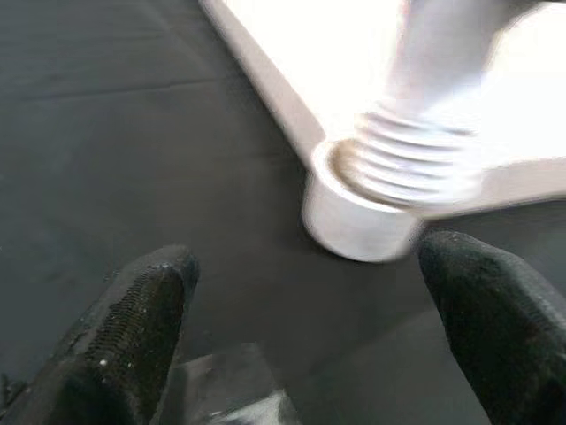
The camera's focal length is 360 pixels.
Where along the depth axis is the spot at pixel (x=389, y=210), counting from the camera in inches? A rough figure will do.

5 inches

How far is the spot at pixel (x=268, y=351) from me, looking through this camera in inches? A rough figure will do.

6 inches

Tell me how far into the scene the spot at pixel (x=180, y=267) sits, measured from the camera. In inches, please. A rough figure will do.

3 inches

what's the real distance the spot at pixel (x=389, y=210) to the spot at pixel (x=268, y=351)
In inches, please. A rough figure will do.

3 inches

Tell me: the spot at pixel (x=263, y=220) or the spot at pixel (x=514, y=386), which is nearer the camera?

The spot at pixel (x=514, y=386)

